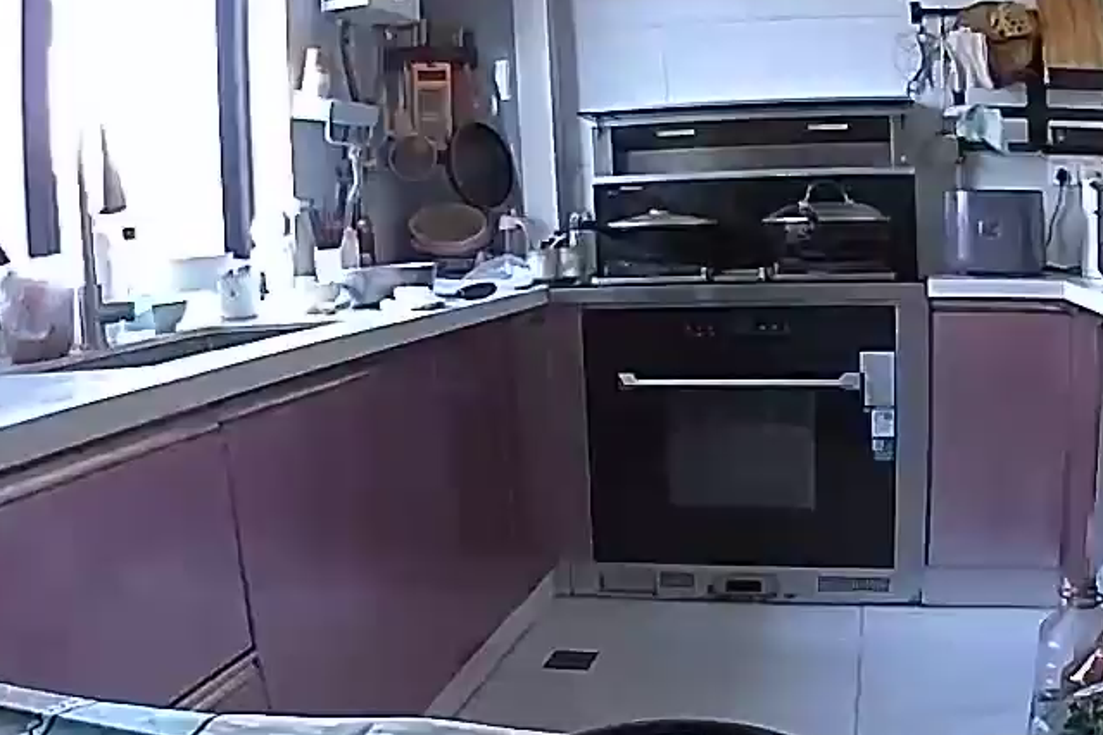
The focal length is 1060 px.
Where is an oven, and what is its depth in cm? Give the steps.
Location: (755, 421)
Opposite edges: (587, 440), (922, 440)
Apparent size = 922 - 587 = 335 px
Actual size ≈ 80.6 cm
Depth = focal length · actual size / apparent size = 1060 · 80.6 / 335 = 255.0 cm
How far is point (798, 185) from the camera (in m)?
2.637
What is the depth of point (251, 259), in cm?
241.4
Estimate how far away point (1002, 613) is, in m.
2.413
